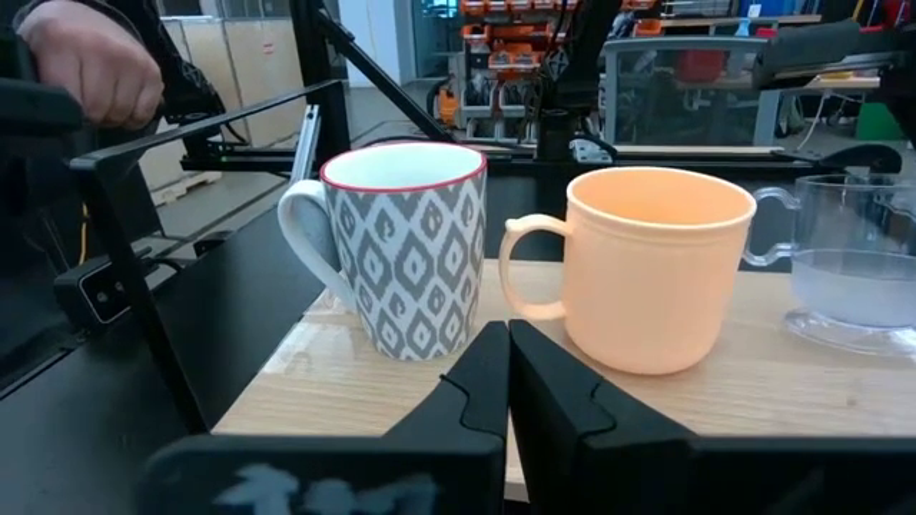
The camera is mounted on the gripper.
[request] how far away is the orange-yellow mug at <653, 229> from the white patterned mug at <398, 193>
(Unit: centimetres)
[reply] 10.8 centimetres
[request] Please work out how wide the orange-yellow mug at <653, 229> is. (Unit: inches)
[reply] 4.3 inches
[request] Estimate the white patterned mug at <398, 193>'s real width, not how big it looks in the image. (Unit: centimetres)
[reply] 10.7 centimetres
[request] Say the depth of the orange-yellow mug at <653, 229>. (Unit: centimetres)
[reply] 19.1 centimetres
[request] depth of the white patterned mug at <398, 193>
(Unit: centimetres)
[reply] 20.1 centimetres
